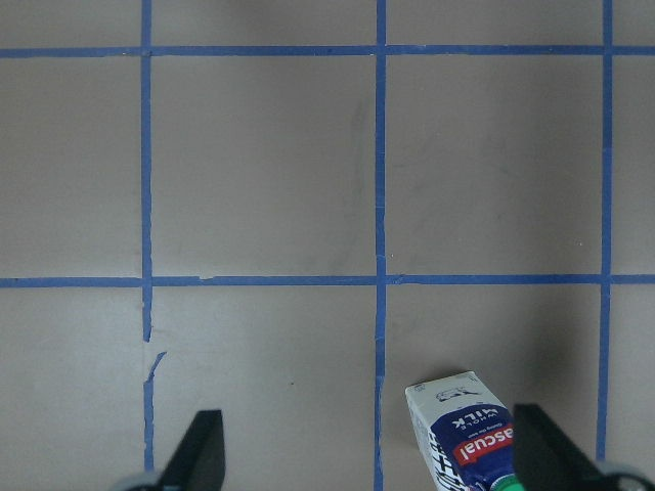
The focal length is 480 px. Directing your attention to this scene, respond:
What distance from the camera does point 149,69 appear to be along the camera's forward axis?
1.604ft

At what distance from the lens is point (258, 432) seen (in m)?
0.506

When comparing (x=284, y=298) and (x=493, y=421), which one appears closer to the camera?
(x=493, y=421)

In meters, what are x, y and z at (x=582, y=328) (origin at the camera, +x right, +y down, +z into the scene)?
(0.269, 0.089, 0.504)

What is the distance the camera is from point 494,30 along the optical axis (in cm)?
49.0

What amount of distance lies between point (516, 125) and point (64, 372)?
0.540 meters

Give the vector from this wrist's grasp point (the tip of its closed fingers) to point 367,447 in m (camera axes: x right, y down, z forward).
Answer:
(0.029, 0.158, 0.348)

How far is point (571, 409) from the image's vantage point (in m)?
0.508

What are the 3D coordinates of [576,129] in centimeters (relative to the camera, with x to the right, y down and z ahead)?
(25.7, -12.1, 49.5)

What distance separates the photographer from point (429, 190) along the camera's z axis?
1.630ft

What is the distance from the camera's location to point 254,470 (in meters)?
0.508

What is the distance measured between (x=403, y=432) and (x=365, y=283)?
0.539 feet

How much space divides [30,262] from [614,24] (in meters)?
0.657

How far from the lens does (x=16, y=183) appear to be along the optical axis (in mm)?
492

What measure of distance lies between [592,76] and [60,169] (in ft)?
1.836

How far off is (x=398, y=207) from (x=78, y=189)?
0.333m

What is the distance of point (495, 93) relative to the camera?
0.493 meters

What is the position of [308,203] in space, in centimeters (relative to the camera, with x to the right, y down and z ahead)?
(-2.2, -4.4, 49.6)

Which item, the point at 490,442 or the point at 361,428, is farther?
the point at 361,428

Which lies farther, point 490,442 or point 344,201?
point 344,201

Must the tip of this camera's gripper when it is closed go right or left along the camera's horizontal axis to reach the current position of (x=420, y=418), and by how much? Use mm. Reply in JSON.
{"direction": "right", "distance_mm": 71}

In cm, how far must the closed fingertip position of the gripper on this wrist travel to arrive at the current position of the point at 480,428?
23.6

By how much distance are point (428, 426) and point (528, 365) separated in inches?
6.42

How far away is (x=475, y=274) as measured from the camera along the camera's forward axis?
501mm

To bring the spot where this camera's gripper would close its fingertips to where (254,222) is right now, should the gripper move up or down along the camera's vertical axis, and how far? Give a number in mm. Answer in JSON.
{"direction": "up", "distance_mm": 82}
